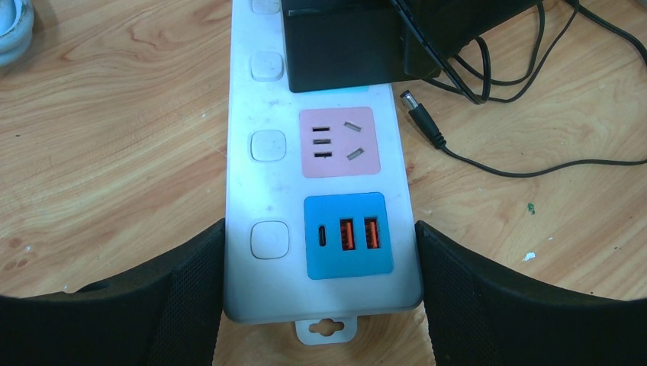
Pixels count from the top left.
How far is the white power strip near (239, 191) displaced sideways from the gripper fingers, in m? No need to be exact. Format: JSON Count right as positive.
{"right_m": -0.04}

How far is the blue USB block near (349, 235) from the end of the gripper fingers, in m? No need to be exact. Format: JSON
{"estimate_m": 0.02}

